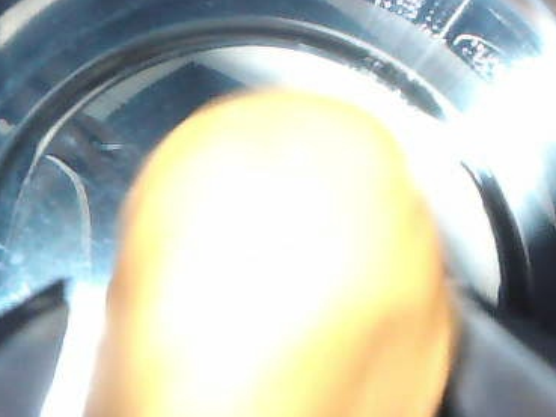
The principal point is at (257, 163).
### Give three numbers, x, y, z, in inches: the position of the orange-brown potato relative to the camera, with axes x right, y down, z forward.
(0.1, 0.7, 3.8)

